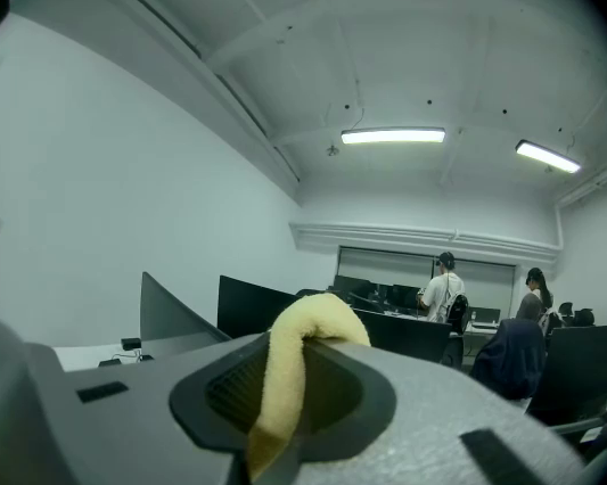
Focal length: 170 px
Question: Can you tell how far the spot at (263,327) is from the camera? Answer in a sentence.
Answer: That's 0.42 meters.

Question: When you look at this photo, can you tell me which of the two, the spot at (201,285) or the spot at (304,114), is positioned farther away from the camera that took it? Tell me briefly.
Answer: The spot at (304,114), by depth.

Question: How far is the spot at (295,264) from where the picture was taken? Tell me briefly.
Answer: 3.59 meters or so.

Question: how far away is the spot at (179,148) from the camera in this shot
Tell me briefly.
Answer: 1.23 meters or so.

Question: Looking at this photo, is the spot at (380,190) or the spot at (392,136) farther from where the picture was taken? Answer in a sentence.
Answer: The spot at (380,190) sits farther back.

